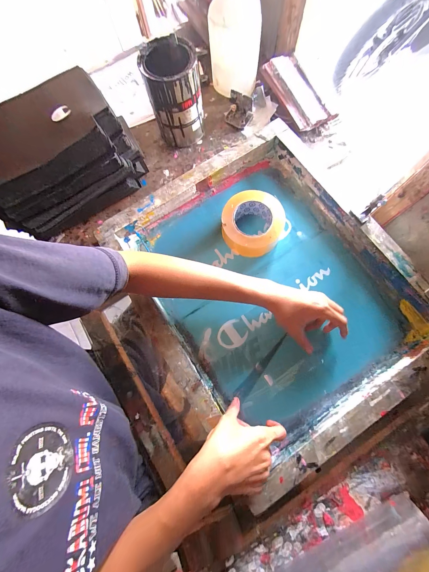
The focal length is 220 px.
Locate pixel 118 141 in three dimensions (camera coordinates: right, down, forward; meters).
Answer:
(-0.176, -0.269, 0.437)

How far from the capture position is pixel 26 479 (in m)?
0.19

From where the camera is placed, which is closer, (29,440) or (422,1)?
(29,440)

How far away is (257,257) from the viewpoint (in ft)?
1.54

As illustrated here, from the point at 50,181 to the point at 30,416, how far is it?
0.38 meters

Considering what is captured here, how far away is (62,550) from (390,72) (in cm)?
199.3

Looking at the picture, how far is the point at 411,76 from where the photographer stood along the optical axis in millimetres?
1194

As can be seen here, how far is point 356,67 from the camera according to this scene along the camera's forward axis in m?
1.15

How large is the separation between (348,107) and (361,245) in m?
1.43

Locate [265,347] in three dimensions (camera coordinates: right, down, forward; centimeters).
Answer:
(10.0, 11.9, 42.0)

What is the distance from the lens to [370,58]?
1.11 metres

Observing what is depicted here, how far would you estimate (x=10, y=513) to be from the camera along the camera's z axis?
0.550ft

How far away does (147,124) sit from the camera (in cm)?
58.0

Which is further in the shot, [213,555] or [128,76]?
[128,76]

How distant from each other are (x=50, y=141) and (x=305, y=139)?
52.5 centimetres

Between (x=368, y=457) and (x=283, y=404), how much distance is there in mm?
164

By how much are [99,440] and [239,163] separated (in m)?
0.55

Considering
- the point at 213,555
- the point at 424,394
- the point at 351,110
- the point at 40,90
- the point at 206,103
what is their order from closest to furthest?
the point at 213,555, the point at 424,394, the point at 40,90, the point at 206,103, the point at 351,110

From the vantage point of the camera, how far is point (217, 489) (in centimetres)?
26.5

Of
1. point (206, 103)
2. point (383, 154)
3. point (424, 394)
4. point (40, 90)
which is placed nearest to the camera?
point (424, 394)

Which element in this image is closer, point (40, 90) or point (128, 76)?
point (40, 90)

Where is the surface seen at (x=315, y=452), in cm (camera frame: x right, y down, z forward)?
(16.0, 26.1, 33.3)

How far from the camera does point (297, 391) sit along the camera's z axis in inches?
15.41
